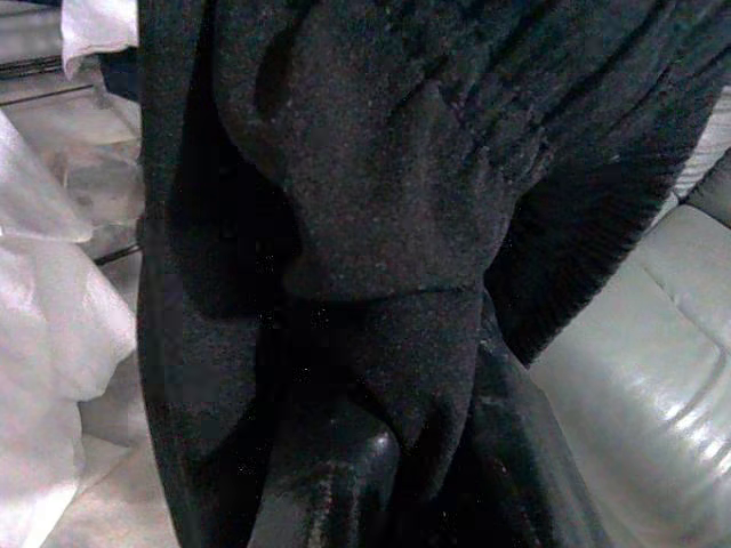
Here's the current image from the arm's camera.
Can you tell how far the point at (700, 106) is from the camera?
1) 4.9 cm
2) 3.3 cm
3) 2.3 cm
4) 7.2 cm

4

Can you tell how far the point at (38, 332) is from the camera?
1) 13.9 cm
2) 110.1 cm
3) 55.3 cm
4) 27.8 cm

3

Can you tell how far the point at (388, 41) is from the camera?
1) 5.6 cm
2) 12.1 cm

1

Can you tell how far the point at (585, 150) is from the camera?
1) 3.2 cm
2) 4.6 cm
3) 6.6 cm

3

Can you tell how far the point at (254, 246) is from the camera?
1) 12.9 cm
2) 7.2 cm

2

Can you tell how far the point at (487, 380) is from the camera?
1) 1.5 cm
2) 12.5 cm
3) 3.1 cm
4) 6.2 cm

4

